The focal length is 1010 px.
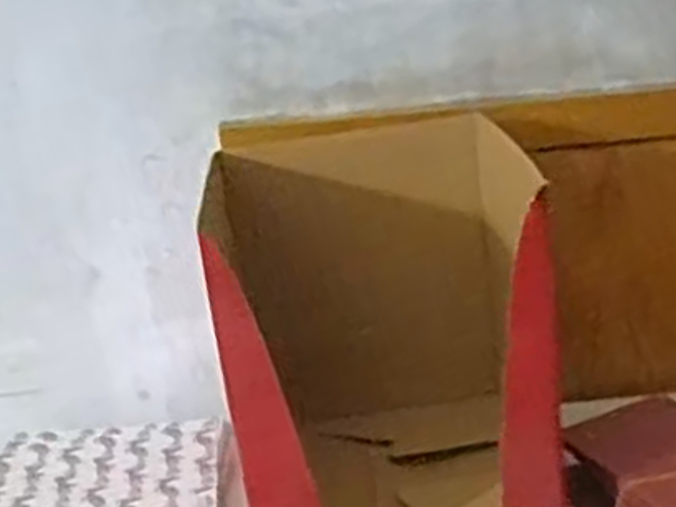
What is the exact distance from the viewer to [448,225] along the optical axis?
80.4 centimetres

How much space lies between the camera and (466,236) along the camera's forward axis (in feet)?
2.642

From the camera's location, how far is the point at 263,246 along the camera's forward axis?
0.800 metres

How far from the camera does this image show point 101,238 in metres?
0.848

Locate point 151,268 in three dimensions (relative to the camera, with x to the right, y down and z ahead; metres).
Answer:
(-0.153, 0.014, 0.846)

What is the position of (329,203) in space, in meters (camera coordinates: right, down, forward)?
(-0.005, -0.037, 0.798)

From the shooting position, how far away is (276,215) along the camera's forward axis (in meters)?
0.796

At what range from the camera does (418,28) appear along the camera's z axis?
828mm

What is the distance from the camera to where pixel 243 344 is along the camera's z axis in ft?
1.968

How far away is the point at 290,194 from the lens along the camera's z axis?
794 mm

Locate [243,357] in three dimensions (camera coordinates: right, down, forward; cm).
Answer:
(-5.5, 6.3, 60.1)

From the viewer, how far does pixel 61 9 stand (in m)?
0.817
